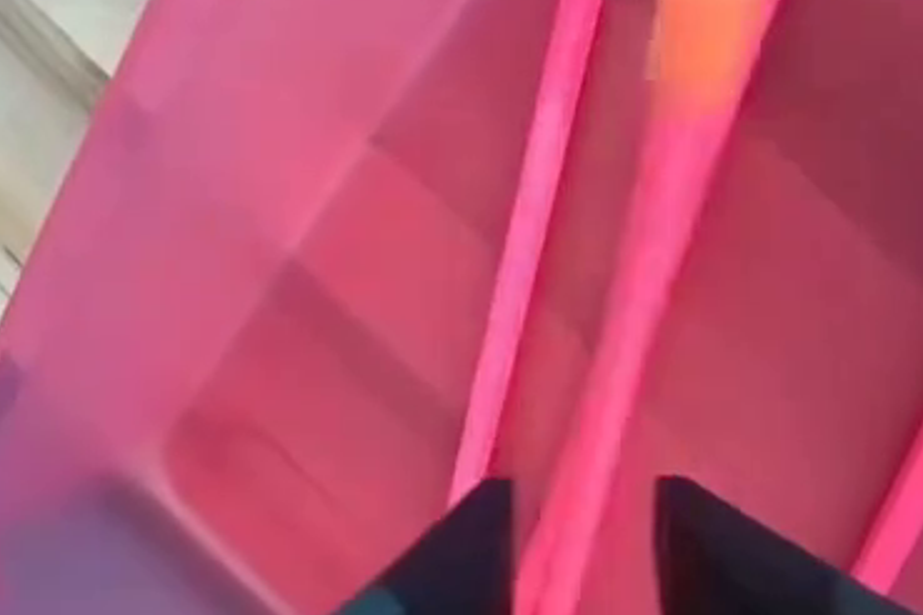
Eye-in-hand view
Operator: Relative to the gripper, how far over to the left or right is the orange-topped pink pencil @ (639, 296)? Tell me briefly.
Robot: About 13 millimetres right, I think.
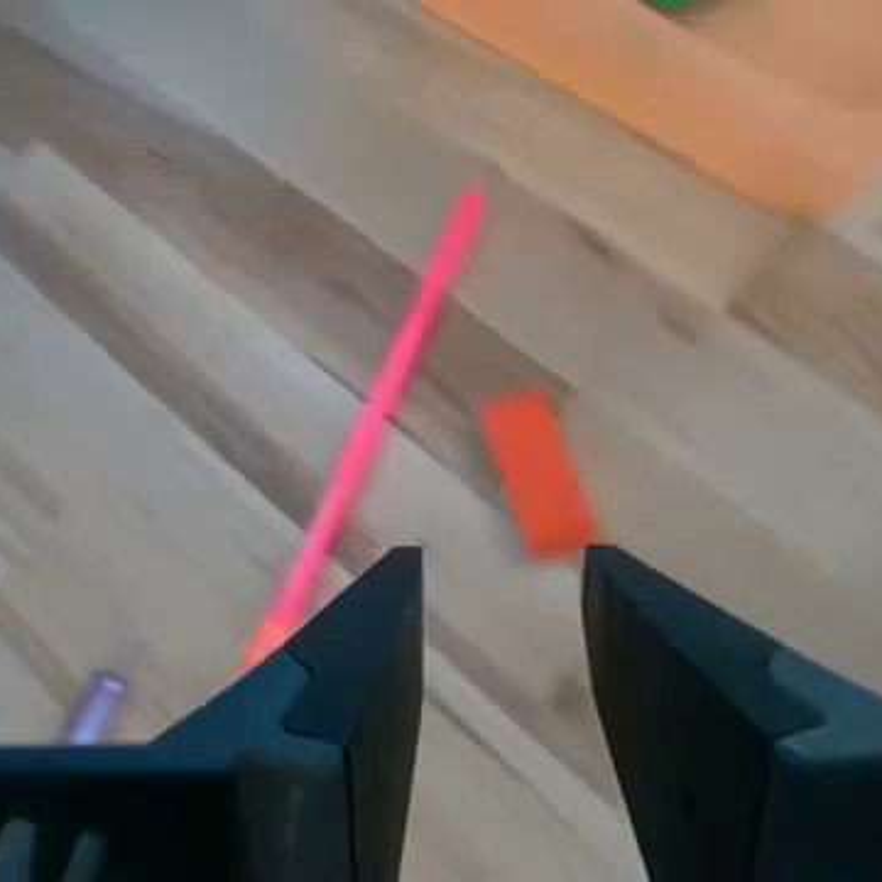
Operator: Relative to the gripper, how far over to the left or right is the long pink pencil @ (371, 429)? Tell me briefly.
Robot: About 32 millimetres left, I think.
